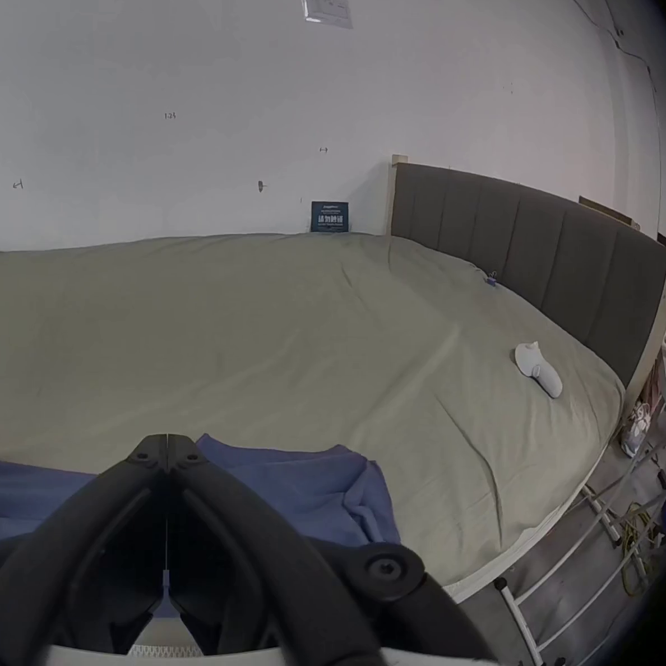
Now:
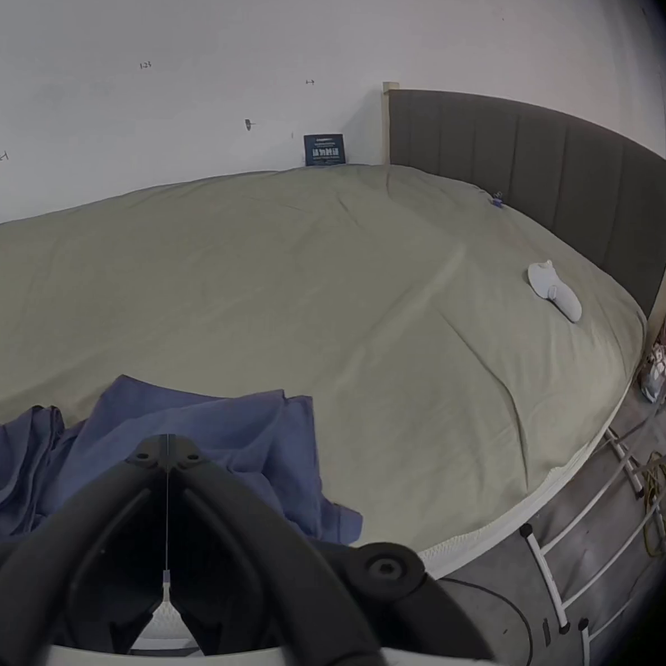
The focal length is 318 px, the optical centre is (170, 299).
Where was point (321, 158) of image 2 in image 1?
[326, 225]
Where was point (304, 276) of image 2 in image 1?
[311, 352]
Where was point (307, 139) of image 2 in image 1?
[314, 205]
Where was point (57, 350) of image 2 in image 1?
[75, 403]
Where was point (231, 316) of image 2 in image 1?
[245, 387]
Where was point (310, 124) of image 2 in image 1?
[319, 191]
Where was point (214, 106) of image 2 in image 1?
[230, 164]
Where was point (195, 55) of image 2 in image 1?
[219, 113]
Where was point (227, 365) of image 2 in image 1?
[242, 436]
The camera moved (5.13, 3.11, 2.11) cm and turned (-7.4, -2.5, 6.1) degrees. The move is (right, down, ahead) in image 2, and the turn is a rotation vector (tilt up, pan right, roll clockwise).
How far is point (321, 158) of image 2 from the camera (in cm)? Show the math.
Match in image 1: (326, 225)
Lens distortion: too large to triangulate
Estimated depth ≈ 111.7 cm
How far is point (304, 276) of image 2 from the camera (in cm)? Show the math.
Match in image 1: (311, 352)
Lens distortion: too large to triangulate
Estimated depth ≈ 44.1 cm
